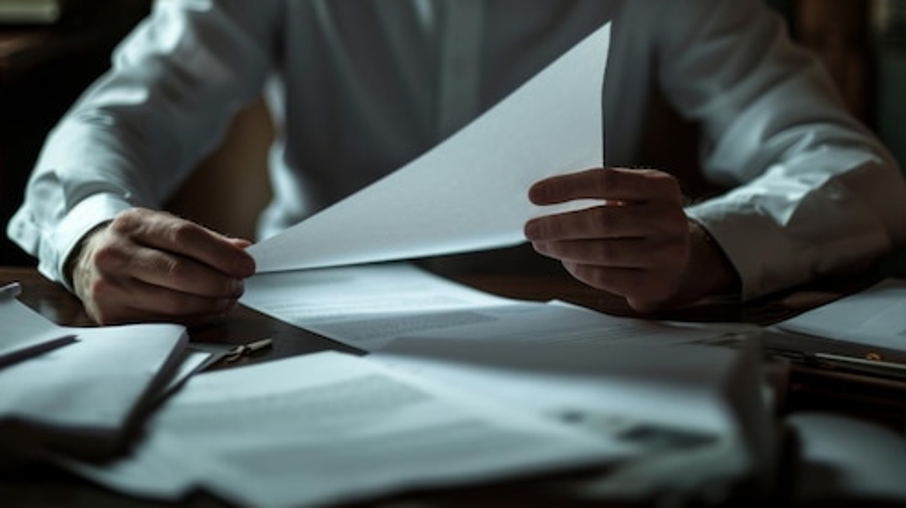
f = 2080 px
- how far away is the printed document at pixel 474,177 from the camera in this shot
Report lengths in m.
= 1.3
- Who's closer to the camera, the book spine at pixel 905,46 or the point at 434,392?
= point at 434,392
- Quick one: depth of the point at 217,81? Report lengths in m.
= 1.8
